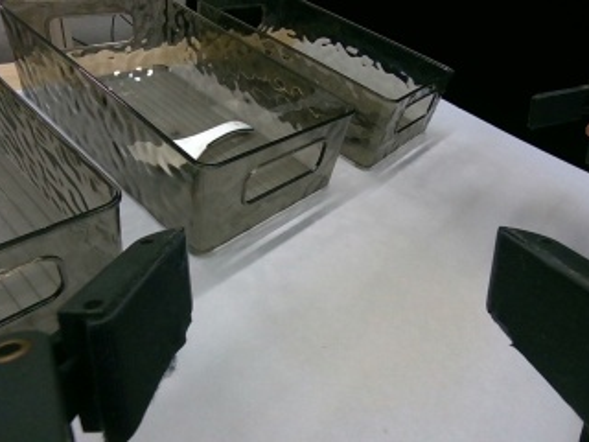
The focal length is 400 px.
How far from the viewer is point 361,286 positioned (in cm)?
28.3

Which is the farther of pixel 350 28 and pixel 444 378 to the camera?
pixel 350 28

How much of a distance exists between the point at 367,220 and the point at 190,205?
15.7 cm

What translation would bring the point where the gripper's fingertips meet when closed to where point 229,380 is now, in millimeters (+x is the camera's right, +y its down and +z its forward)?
(-49, 78, 103)

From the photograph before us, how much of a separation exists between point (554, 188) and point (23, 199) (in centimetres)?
51.9

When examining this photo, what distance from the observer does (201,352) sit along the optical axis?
225 mm

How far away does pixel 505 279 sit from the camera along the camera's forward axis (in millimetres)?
84

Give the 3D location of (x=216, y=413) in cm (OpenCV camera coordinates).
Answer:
(-3.9, 9.7, 20.3)

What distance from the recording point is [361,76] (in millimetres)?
513

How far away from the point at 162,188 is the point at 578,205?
0.442 meters

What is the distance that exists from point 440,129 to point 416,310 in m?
0.303

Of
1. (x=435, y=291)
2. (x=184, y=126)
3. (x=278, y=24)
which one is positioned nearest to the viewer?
(x=435, y=291)

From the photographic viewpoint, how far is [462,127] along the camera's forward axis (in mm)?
521

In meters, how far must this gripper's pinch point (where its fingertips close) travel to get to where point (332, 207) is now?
0.231

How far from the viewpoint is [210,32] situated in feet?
1.286

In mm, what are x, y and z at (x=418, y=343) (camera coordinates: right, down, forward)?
(81, 80, 257)

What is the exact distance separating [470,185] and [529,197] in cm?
7.0

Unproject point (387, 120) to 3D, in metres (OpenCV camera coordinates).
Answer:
(0.084, -0.090, 0.357)

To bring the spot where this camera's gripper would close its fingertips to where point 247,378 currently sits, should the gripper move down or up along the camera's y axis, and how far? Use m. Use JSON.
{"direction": "down", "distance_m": 0.078}

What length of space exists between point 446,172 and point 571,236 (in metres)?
0.138

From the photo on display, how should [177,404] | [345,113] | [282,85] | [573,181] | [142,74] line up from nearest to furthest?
[177,404]
[345,113]
[282,85]
[142,74]
[573,181]

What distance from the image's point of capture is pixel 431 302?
285mm

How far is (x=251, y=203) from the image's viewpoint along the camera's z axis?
0.277 m

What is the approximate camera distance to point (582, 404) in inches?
2.63

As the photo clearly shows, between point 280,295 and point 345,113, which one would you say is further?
point 345,113

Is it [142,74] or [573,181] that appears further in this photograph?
[573,181]

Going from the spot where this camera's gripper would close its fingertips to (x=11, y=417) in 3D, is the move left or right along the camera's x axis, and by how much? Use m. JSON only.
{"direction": "left", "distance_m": 0.048}
